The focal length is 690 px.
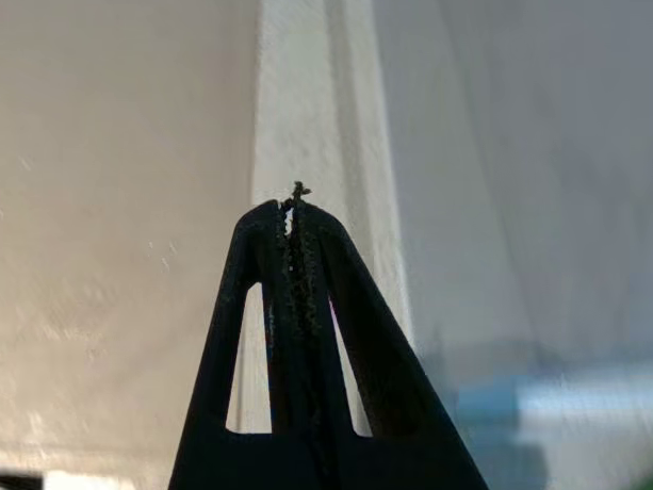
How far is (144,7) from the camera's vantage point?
40.6cm

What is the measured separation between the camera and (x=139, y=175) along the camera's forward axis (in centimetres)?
37.8

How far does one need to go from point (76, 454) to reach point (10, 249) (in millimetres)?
115

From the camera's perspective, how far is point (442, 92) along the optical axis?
16.55 inches

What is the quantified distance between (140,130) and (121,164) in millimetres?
23

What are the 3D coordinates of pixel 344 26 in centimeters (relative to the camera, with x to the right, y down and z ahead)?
(0.9, -13.6, 43.3)

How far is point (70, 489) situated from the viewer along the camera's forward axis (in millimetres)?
332

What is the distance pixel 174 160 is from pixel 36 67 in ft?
0.328

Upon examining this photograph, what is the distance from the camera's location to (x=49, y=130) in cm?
37.5

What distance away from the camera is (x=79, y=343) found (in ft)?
1.146

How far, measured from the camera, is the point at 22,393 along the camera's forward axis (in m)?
0.337

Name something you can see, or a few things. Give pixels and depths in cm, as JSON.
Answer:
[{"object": "board", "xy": [18, 184], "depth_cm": 36.3}]

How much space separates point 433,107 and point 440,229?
0.077 metres

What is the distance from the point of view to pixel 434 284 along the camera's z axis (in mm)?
379

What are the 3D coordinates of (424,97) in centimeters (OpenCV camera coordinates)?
(5.6, -8.7, 41.8)
